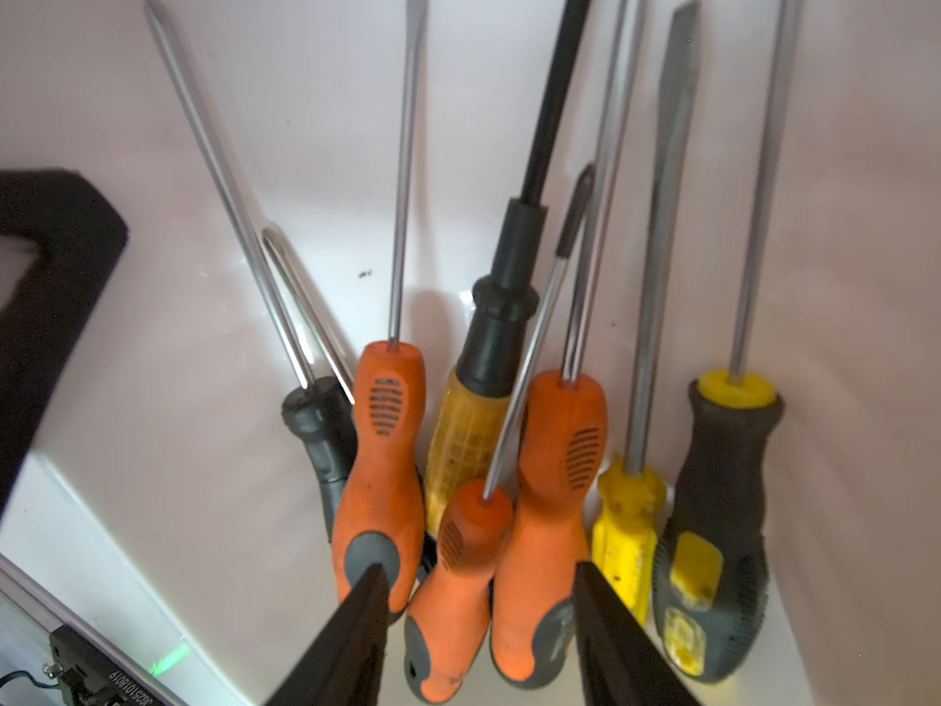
Moving the long-shafted screwdriver located at (712, 571) away from the photo's centre by pulling: which side is the puller on, right or left? Right
Would pulling the big orange screwdriver located at (446, 621) toward the long-shafted screwdriver located at (712, 571) mean dragging it to the right in the image? Yes
